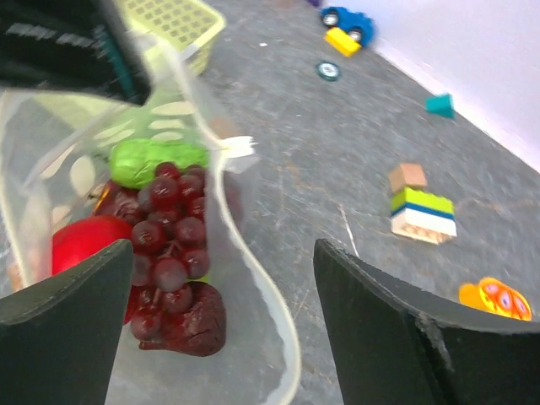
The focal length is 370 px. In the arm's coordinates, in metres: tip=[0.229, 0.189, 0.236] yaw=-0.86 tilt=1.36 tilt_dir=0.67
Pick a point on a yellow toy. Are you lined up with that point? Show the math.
Yellow toy: pixel (490, 297)
Where the gripper would land if it went straight down: (195, 293)
Error right in the image ≈ 0.342 m
Error up in the image ≈ 0.035 m
Image right, in the arm's axes = (cos(yaw), sin(yaw)) = (cos(-0.86), sin(-0.86)) = (0.652, -0.758)
Image up, in the arm's axes = (-sin(yaw), cos(yaw)) = (0.758, 0.652)
Move = error right × image right + error up × image up = 0.342 × (0.652, -0.758) + 0.035 × (0.758, 0.652) = (0.250, -0.236) m
New position = tip + move = (0.229, 0.189) + (0.250, -0.236) = (0.479, -0.047) m
Length of the move = √(0.250² + (-0.236)²) = 0.344 m
Lined up (within 0.02 m)? 0.344 ≥ 0.02, so no
